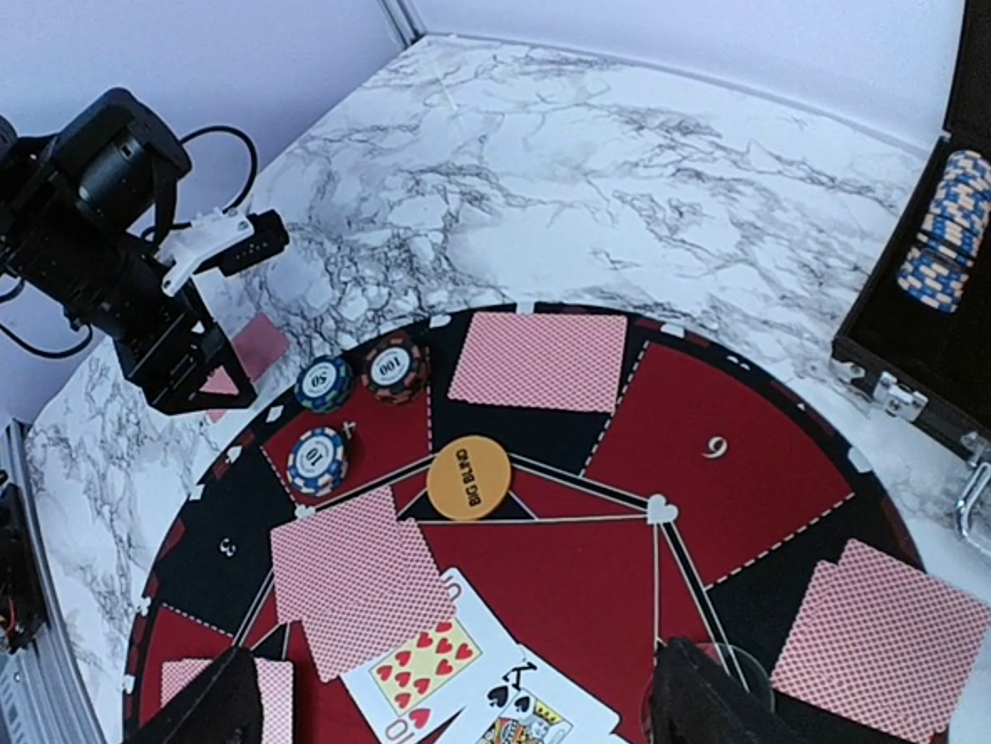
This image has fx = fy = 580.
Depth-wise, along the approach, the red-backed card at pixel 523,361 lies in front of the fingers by 25cm.
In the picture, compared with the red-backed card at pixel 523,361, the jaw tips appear lower.
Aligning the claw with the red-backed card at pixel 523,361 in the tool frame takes 4cm to the right and 5cm down.
